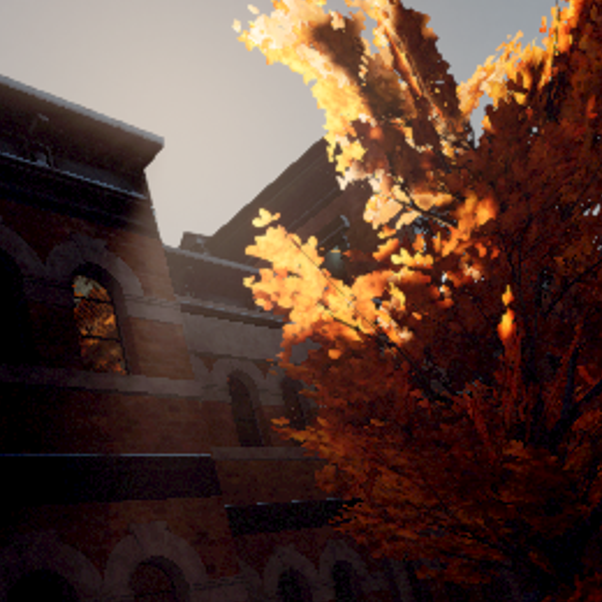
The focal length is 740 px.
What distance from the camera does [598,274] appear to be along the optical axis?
22.6 ft

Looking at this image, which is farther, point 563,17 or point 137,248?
point 137,248

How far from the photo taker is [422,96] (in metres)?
7.16

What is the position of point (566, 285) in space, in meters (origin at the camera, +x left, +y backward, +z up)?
(-2.49, -6.85, 0.12)

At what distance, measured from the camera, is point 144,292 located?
295 inches

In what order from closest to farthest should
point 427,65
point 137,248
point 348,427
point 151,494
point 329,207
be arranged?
point 348,427
point 151,494
point 427,65
point 137,248
point 329,207

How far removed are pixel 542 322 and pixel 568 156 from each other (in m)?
1.63

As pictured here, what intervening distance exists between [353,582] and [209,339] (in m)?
3.88

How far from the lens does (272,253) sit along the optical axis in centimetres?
617

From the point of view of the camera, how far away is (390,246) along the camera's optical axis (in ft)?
27.6

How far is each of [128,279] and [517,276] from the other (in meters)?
3.75

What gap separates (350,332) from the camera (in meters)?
6.33

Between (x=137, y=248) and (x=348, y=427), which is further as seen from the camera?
(x=137, y=248)

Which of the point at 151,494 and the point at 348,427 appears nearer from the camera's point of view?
the point at 348,427

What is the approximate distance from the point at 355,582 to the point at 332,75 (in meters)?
6.41

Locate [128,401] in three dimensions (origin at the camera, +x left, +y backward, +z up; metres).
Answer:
(1.52, -6.67, -0.92)

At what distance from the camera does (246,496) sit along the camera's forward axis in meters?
9.21

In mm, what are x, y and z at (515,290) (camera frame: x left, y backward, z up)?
(-1800, -6159, 69)

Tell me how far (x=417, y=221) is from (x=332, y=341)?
1144 centimetres

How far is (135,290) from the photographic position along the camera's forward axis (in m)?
7.41

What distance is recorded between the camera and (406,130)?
7880 millimetres

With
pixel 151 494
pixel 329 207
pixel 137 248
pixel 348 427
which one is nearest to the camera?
pixel 348 427

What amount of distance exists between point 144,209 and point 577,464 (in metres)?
5.13
